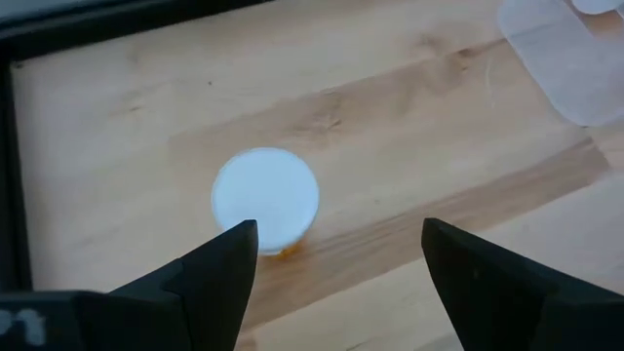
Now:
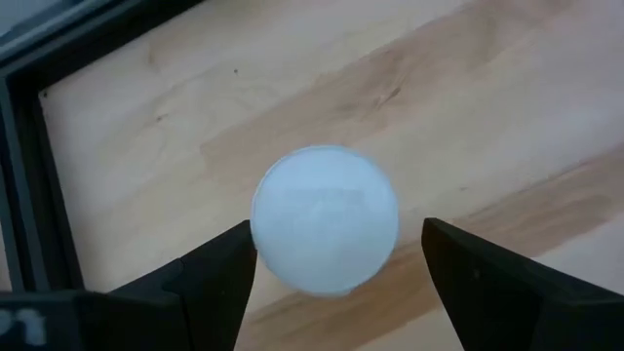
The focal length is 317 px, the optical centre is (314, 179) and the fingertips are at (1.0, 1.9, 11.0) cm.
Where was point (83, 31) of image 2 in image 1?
[73, 20]
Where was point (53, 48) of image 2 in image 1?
[39, 27]
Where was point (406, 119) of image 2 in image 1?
[342, 144]
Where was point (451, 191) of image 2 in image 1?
[368, 201]
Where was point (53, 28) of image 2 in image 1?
[43, 11]
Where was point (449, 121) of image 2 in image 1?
[374, 151]
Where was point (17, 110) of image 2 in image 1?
out of view
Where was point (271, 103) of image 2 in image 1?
[236, 115]
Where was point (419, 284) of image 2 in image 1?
[337, 269]
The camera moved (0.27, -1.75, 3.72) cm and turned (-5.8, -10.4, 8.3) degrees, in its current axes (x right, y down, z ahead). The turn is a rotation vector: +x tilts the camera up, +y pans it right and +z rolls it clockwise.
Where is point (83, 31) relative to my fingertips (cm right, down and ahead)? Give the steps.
In image 1: (73, 20)
Lens distortion: small
Without the rotation = (73, 20) rotated by (5.8, 10.4, -8.3) degrees = (124, 30)
Shift in x = 124 - 83 = 41 px
Pixels from centre = 124 - 314 = -190 px
Depth = (focal length · move right - pixels from centre · move ahead) / shift = (317 · 0.27 - (-190) · 3.72) / 41 = (85.59 - (-706.8)) / 41 = 792.39 / 41 = 19.3 cm
Right of the camera ≈ -14.3 cm
Down from the camera ≈ -9.1 cm
From the fingertips = (right, down, depth) - fingertips = (-14.3, -9.1, 19.3) - (1.0, 1.9, 11.0) = (-15.3, -11.0, 8.3) cm
Would the fingertips close on that exact spot? no
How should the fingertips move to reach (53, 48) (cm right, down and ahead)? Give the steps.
In image 1: (39, 27)
Lens distortion: small
Without the rotation = (39, 27) rotated by (5.8, 10.4, -8.3) degrees = (99, 44)
Shift in x = 99 - 53 = 46 px
Pixels from centre = 99 - 314 = -215 px
Depth = (focal length · move right - pixels from centre · move ahead) / shift = (317 · 0.27 - (-215) · 3.72) / 46 = (85.59 - (-799.8)) / 46 = 885.39 / 46 = 19.2 cm
Right of the camera ≈ -16.1 cm
Down from the camera ≈ -8.1 cm
From the fingertips = (right, down, depth) - fingertips = (-16.1, -8.1, 19.2) - (1.0, 1.9, 11.0) = (-17.1, -10.0, 8.2) cm
Would the fingertips close on that exact spot? no
